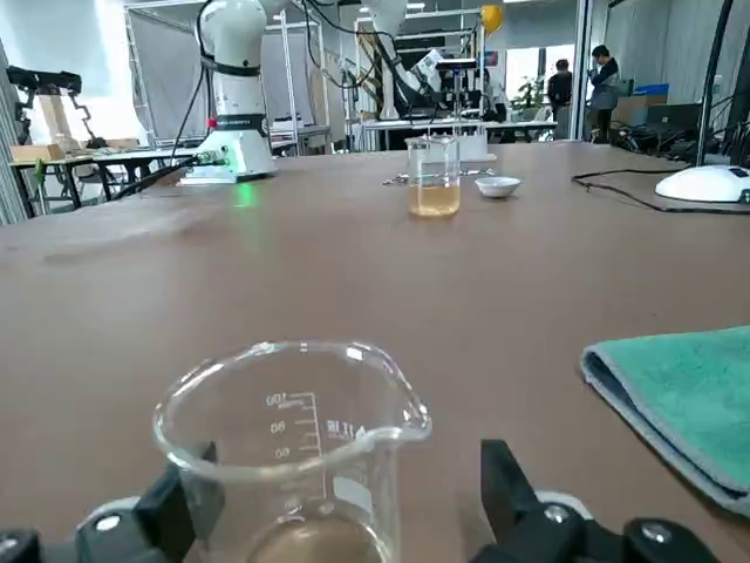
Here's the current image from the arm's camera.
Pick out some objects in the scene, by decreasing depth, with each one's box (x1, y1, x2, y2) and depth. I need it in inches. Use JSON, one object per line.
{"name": "cardboard box", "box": [11, 144, 64, 162], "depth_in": 108.5}
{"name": "small white bowl", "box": [475, 176, 521, 198], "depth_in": 27.3}
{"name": "white computer mouse", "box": [656, 165, 750, 204], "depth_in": 23.9}
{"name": "clear glass beaker", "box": [407, 135, 461, 217], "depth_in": 23.7}
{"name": "green cloth", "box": [581, 326, 750, 515], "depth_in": 7.8}
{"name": "clear glass beaker", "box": [154, 341, 431, 563], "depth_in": 5.8}

